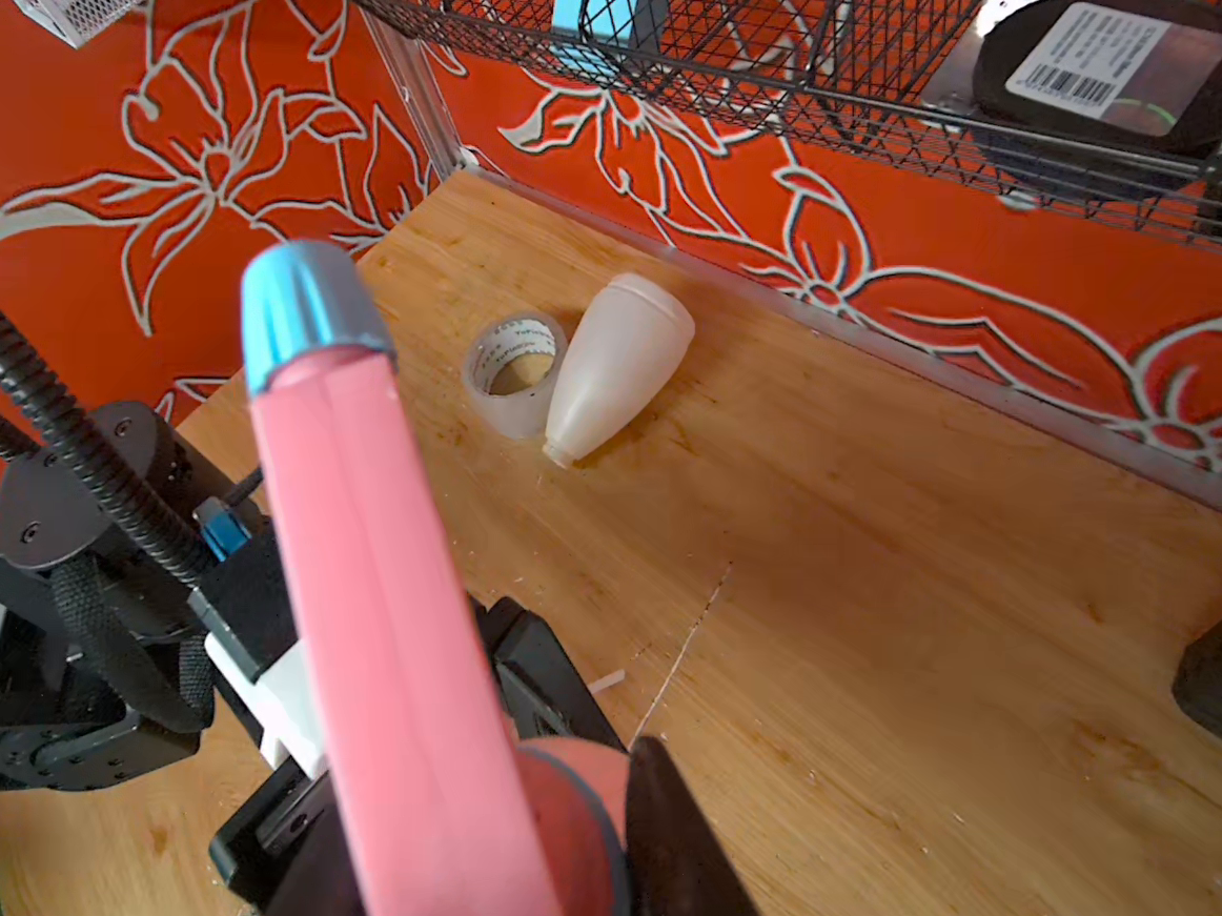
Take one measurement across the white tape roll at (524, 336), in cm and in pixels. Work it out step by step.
True size ~ 10.2 cm
Edges: (494, 428), (527, 313)
Apparent size = sqrt((527 - 494)**2 + (428 - 313)**2) = 120 px
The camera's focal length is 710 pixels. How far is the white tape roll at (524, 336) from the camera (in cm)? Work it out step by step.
Distance from the camera = focal length * true size / apparent size = 710 * 10.2 / 120 = 60.3 cm
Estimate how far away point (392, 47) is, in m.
0.794
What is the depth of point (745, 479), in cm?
50.9
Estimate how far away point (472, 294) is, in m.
0.725
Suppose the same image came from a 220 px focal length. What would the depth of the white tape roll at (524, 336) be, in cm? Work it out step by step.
Distance from the camera = focal length * true size / apparent size = 220 * 10.2 / 120 = 18.7 cm
